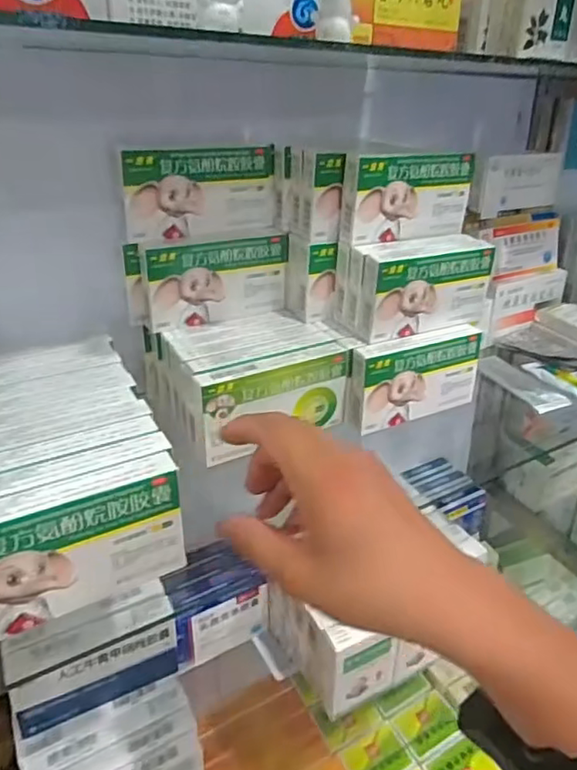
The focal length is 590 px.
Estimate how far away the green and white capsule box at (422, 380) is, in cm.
53.7
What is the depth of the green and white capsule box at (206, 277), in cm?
53.2
